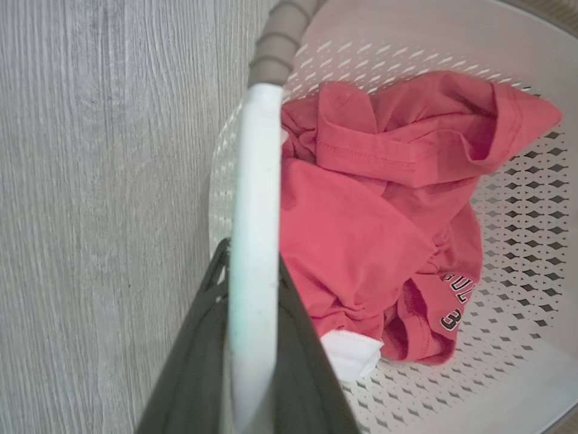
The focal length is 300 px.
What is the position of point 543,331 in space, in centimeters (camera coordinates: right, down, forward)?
(19.4, 8.8, 24.0)

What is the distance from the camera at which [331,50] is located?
156 millimetres

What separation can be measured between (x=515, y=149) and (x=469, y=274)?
0.120 m

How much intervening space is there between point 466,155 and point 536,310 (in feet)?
0.493

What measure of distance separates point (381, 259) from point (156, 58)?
21.1cm

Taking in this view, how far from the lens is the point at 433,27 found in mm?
156

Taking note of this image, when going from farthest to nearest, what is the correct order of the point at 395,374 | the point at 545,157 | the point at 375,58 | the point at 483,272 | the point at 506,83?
the point at 483,272 > the point at 545,157 > the point at 395,374 > the point at 506,83 > the point at 375,58

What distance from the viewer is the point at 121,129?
0.195 metres

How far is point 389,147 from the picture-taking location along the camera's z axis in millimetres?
190

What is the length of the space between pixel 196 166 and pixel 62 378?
18.2cm

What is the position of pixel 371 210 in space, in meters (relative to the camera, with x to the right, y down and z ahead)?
(0.051, -0.005, 0.193)

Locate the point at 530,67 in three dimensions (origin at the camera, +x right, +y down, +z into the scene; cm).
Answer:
(14.5, -9.0, 18.3)

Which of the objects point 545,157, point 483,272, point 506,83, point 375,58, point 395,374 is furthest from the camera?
point 483,272

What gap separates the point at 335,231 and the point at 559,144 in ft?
0.635

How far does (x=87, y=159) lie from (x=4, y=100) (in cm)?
6.0

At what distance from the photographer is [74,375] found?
19.5 cm

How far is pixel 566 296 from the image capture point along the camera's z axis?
240 millimetres

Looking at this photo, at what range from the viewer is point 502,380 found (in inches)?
8.75

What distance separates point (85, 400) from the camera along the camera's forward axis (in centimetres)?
20.0

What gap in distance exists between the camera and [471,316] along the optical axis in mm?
265

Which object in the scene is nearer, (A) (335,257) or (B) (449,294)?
(A) (335,257)

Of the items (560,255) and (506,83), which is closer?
(506,83)

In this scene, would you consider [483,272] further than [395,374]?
Yes
